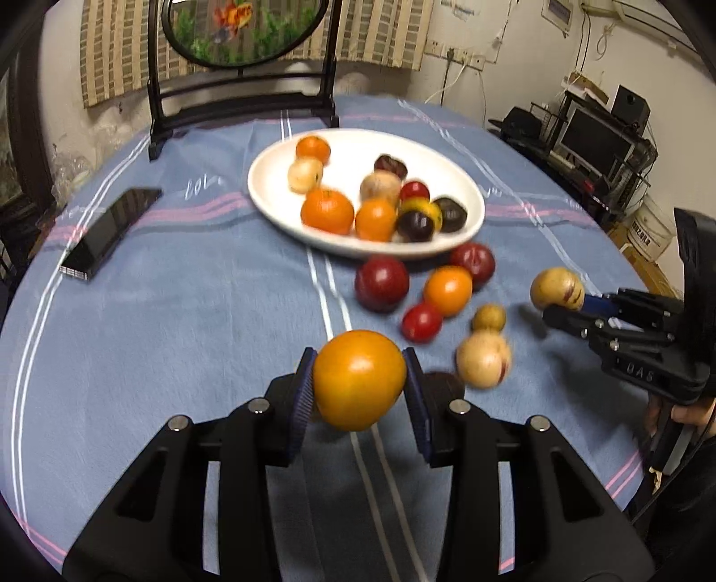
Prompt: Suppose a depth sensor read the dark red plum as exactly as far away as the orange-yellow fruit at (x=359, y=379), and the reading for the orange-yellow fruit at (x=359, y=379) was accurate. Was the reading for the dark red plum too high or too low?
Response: too low

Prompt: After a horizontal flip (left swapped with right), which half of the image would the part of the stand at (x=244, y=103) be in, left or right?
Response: right

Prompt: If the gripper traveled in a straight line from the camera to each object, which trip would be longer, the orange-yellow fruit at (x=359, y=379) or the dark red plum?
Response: the dark red plum

